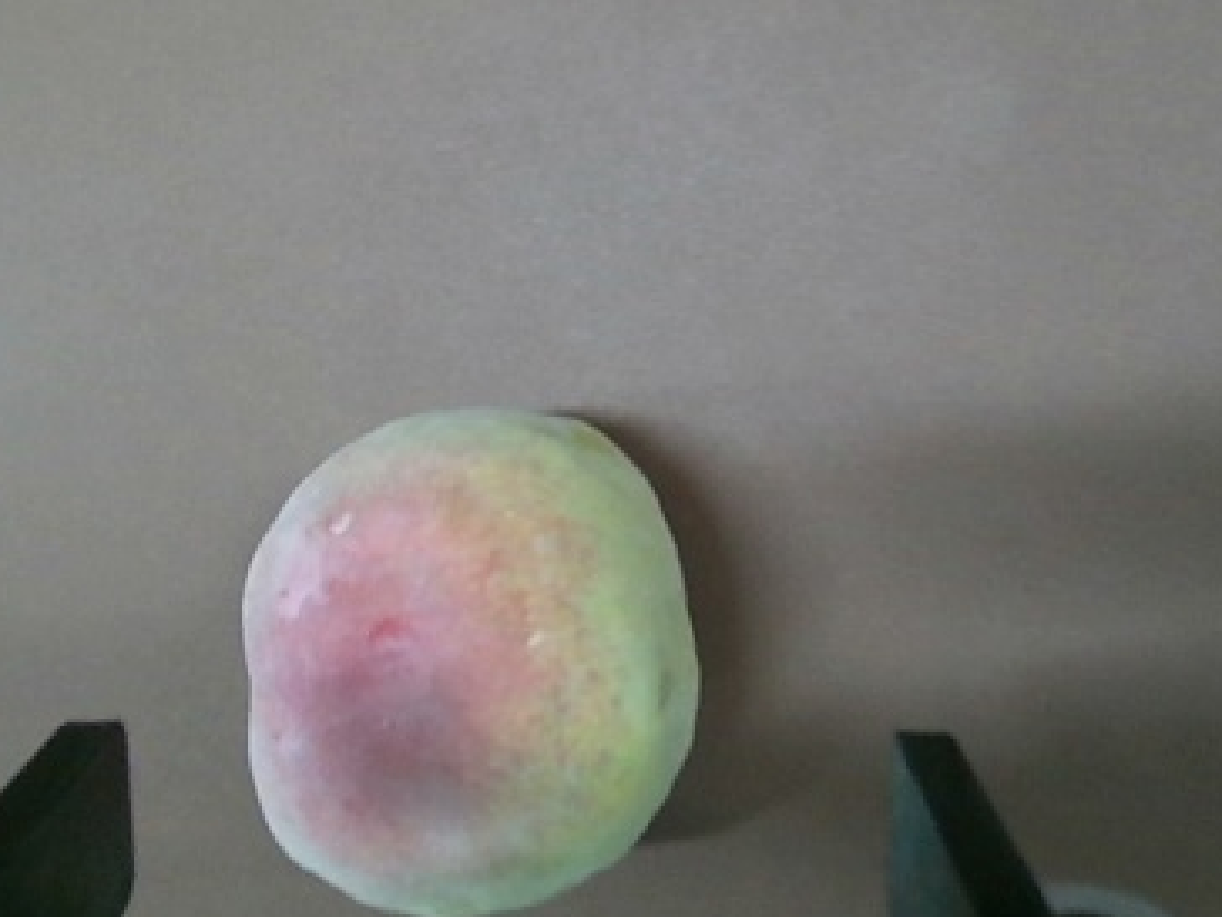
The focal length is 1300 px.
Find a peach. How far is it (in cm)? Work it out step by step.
Location: (475, 676)
Edges: (458, 410), (483, 910)
Size in pixels = sqrt((483 - 458)**2 + (910 - 410)**2) = 501 px
Real size ~ 7.3 cm
Depth = focal length * real size / size in pixels = 1300 * 7.3 / 501 = 18.9 cm
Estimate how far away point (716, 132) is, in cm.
23.9
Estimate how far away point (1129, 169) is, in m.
0.22
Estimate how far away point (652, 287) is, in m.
0.24
